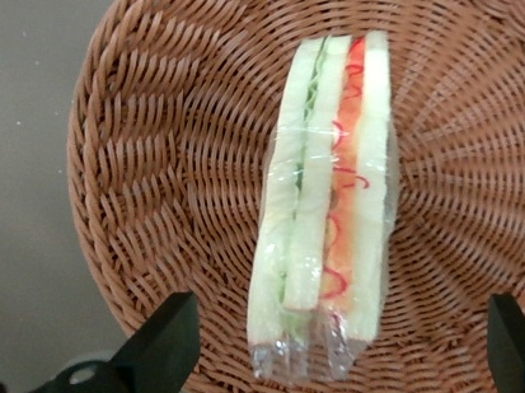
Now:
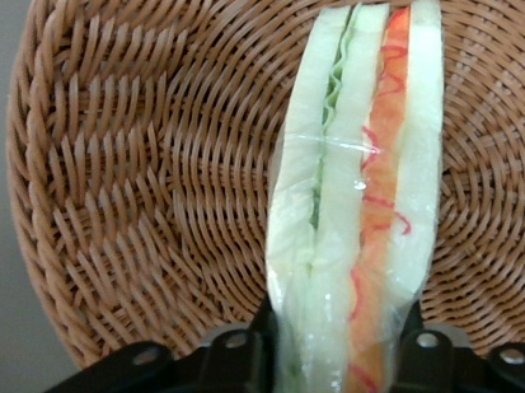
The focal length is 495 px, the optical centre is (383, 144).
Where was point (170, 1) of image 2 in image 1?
[188, 38]
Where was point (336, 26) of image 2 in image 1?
[312, 51]
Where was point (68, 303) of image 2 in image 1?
[110, 267]
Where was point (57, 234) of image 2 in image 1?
[103, 214]
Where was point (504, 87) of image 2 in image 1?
[438, 95]
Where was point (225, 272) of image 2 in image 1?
[229, 248]
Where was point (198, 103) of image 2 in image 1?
[208, 114]
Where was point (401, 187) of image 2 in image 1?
[361, 158]
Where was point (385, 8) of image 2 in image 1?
[348, 38]
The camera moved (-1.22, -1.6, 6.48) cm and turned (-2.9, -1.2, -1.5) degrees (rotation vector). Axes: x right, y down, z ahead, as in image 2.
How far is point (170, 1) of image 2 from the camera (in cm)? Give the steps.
Same point in image 1: (188, 38)
Lens distortion: small
Corrected for the turn = (188, 38) rotated by (2.9, 1.2, 1.5) degrees = (201, 7)
Shift in x = 201 - 170 = 31 px
Pixels from centre = 201 - 383 = -182 px
Depth = (focal length * move right - pixels from centre * move ahead) / shift = (495 * (-1.22) - (-182) * 6.48) / 31 = (-603.9 - (-1179.36)) / 31 = 575.46 / 31 = 18.6 cm
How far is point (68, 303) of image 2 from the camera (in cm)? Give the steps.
Same point in image 1: (110, 267)
Lens distortion: small
Corrected for the turn = (110, 267) rotated by (2.9, 1.2, 1.5) degrees = (123, 233)
Shift in y = 233 - 303 = -70 px
Pixels from centre = 233 - 144 = 89 px
Depth = (focal length * move down - pixels from centre * move ahead) / shift = (495 * (-1.6) - 89 * 6.48) / (-70) = (-792 - 576.72) / (-70) = -1368.72 / (-70) = 19.6 cm
